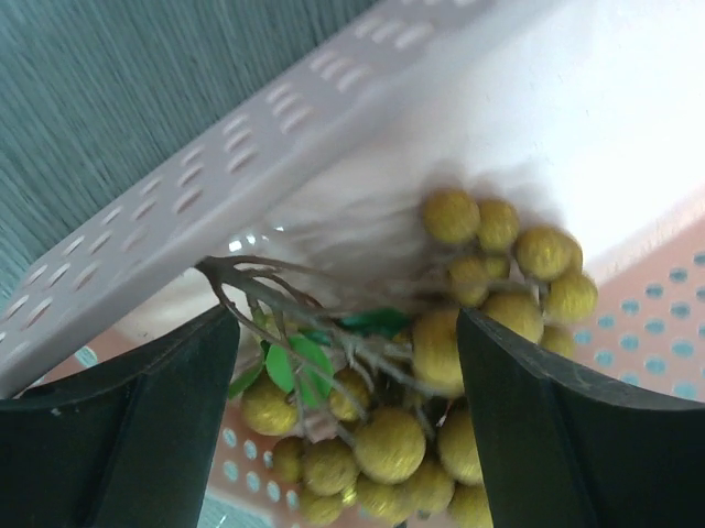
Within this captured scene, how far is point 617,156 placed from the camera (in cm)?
19.9

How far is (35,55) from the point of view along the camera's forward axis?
0.372 feet

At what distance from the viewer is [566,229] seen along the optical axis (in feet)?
0.703

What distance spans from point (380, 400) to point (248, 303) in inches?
2.62

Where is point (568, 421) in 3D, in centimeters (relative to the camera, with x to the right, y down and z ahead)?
(3.7, 2.7, 7.3)

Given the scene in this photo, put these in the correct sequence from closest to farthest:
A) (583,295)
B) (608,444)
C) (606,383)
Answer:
(608,444) < (606,383) < (583,295)

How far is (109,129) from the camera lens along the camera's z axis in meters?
0.128

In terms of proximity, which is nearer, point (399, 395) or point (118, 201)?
point (118, 201)

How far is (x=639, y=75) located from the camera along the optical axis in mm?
178

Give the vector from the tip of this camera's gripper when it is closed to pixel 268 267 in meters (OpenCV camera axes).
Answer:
(-0.031, -0.016, 0.021)

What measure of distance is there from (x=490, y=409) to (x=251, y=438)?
0.383 ft

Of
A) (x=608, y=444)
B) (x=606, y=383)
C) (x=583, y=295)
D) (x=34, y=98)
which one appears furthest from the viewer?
(x=583, y=295)

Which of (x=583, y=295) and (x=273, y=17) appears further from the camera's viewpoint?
(x=583, y=295)

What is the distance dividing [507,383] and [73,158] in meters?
0.138

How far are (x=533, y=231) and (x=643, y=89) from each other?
0.253 feet

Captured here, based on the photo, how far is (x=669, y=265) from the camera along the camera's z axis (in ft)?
0.785

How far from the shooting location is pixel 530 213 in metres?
0.201

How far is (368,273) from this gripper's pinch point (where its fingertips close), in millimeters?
43

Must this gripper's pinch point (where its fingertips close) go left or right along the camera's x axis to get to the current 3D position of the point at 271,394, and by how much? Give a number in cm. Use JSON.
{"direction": "left", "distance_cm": 3.1}

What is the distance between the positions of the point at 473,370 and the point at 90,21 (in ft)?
0.472

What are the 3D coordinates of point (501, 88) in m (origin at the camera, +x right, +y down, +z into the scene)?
(0.056, -0.067, 0.162)

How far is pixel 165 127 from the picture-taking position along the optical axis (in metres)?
0.132

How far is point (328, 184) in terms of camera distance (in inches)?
6.28

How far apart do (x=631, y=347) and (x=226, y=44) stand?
0.234m

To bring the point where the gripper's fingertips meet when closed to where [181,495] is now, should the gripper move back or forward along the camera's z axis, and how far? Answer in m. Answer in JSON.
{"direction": "back", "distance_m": 0.050}

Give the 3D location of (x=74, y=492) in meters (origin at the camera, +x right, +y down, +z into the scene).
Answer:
(-0.042, 0.034, 0.065)
